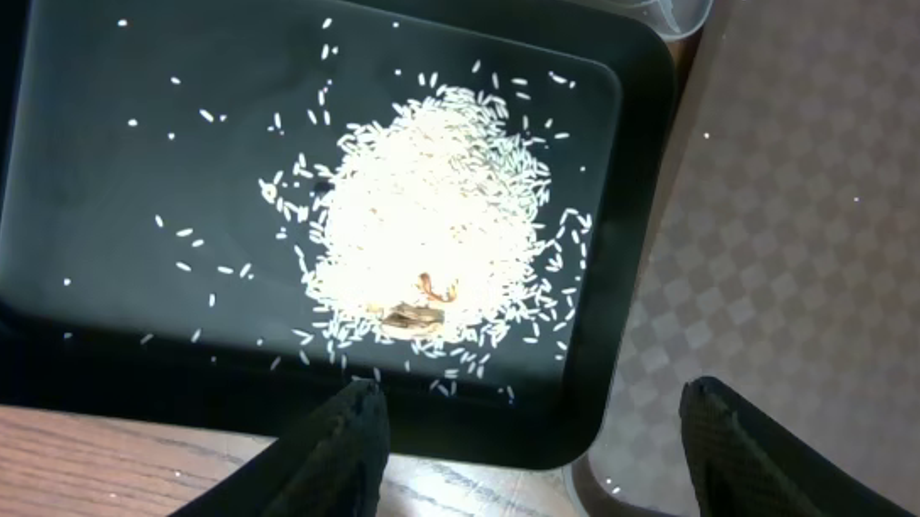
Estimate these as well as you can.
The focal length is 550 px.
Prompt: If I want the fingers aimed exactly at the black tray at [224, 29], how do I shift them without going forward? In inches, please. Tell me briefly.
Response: Correction is 5.0 inches left and 1.6 inches up.

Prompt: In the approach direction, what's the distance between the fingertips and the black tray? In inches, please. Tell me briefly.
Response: 6.5 inches along the approach axis.

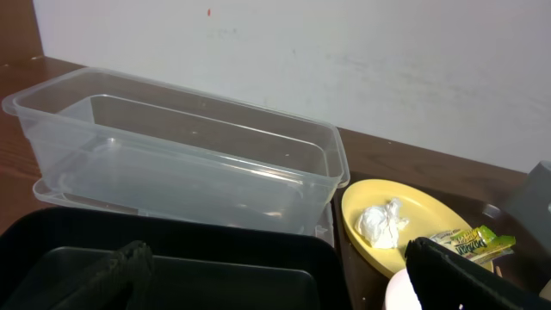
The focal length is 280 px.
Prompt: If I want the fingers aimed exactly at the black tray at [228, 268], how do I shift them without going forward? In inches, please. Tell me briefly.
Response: Correction is 1.8 inches left and 5.5 inches down.

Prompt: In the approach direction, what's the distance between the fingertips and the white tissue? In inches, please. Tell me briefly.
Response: 7.4 inches along the approach axis.

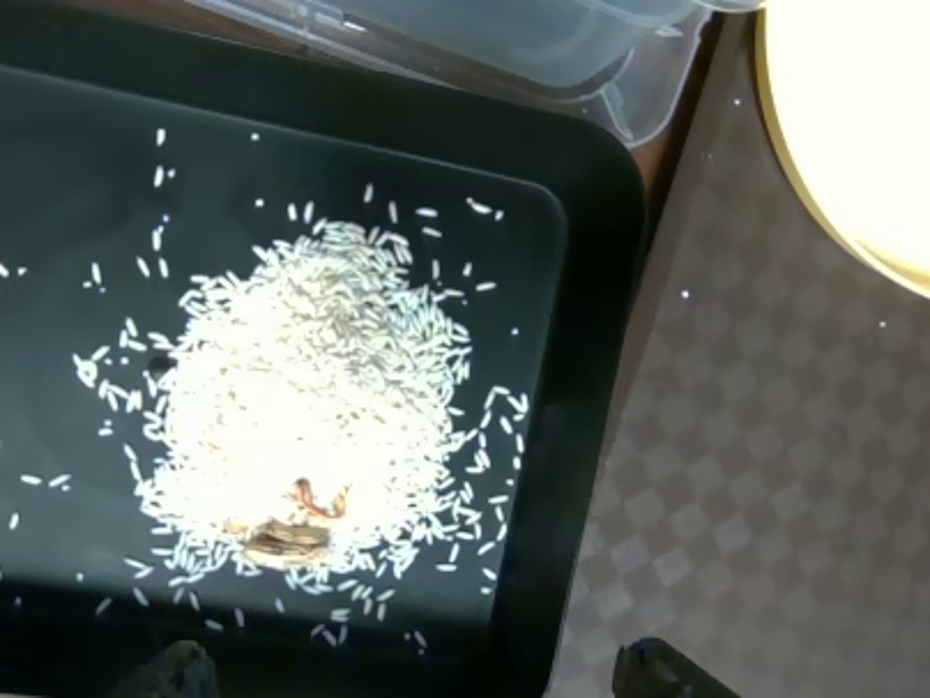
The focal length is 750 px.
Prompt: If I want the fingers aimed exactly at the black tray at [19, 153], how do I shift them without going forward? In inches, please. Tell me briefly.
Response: Correction is 4.6 inches left and 1.8 inches up.

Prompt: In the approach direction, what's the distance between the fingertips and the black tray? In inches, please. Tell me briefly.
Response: 6.5 inches along the approach axis.

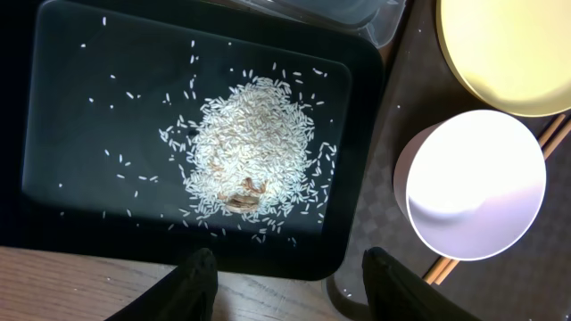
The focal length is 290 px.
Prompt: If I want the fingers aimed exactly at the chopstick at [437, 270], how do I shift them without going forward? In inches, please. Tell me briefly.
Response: Correction is 5.7 inches right and 5.6 inches down.

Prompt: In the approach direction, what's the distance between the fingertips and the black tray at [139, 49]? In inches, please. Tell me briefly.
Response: 6.5 inches along the approach axis.

